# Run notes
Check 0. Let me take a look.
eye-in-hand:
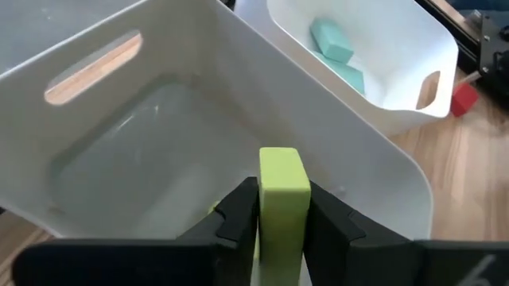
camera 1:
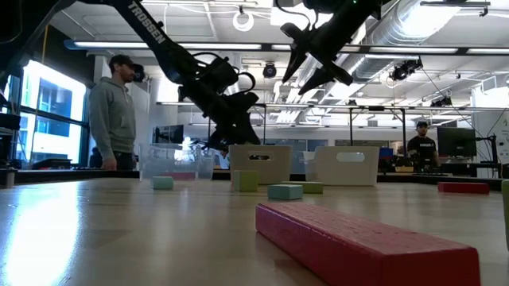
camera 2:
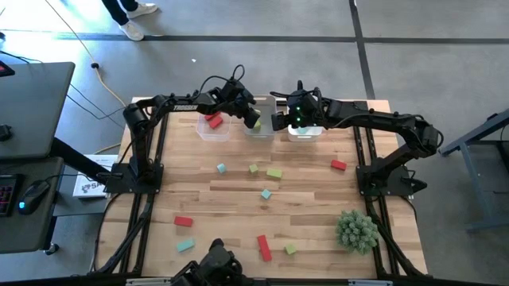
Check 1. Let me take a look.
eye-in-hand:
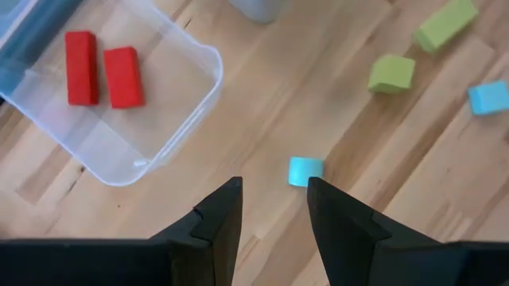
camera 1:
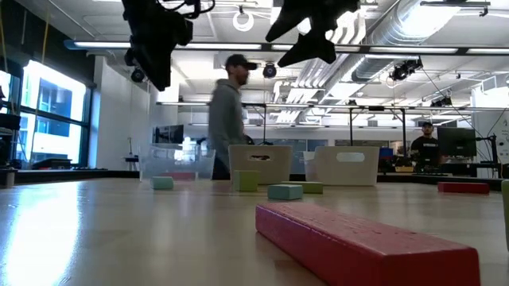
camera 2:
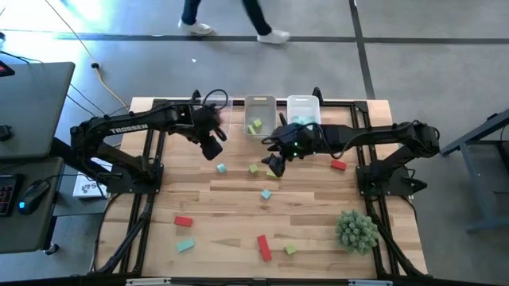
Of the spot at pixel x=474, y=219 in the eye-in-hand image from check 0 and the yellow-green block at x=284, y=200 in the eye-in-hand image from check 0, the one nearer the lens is the yellow-green block at x=284, y=200 in the eye-in-hand image from check 0.
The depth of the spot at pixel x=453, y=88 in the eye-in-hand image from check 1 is 11.3 inches.
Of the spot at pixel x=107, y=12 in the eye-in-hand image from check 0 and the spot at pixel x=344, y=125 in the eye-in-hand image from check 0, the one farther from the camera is the spot at pixel x=107, y=12 in the eye-in-hand image from check 0.
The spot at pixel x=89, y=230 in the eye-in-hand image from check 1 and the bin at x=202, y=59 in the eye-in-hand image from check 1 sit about 9.0 inches from each other.
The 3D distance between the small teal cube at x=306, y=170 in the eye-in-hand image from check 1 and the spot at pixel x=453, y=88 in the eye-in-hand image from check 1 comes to 7.6 inches.
